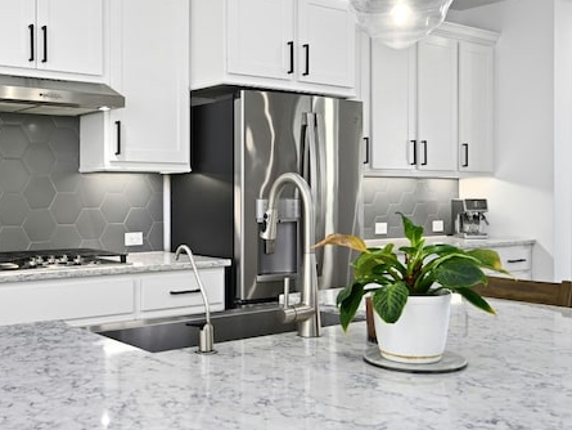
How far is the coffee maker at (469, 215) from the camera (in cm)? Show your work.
Edges: (469, 198), (469, 237)
Real span ≈ 30.4 cm
Span in pixels = 237 - 198 = 39 px
Focal length ≈ 720 px
Distance = focal length × real span / span in pixels = 720 × 30.4 / 39 = 561.2 cm
